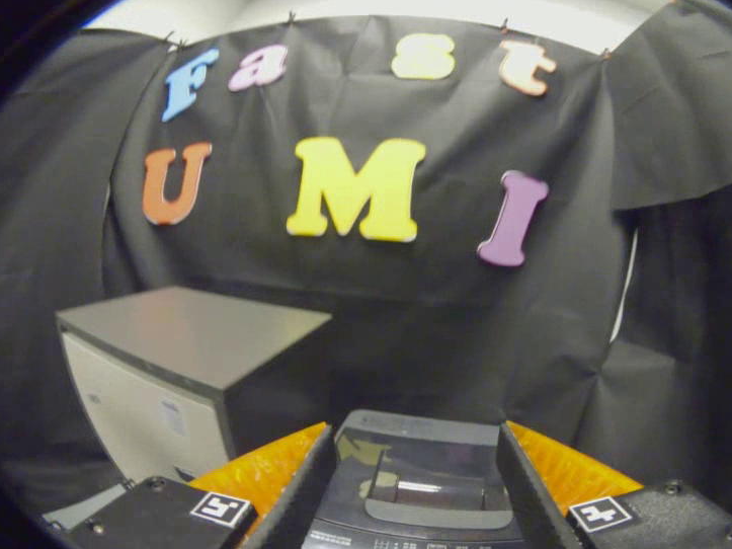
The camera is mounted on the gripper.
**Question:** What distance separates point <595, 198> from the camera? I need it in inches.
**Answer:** 29.0 inches

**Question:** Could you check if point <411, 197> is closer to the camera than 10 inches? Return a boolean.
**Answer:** false

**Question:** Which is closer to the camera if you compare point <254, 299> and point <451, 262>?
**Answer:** point <451, 262>

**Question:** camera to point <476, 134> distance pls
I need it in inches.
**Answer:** 32.5 inches

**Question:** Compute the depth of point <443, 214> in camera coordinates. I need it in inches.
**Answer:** 34.5 inches

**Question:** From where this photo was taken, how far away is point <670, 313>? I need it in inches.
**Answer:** 20.2 inches

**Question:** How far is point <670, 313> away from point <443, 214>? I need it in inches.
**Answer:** 26.8 inches

